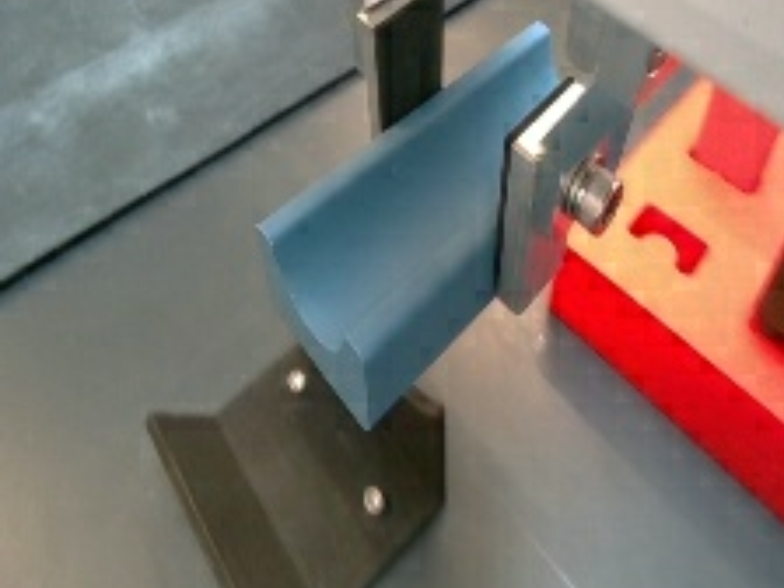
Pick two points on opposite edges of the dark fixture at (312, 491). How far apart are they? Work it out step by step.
Real size ≈ 12.0 cm
Opposite edges: (200, 544), (444, 430)
Size in the image = √((444 - 200)² + (544 - 430)²) = 269 px
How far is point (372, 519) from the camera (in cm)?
28.5
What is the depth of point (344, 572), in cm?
27.3
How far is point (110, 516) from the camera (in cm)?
29.6
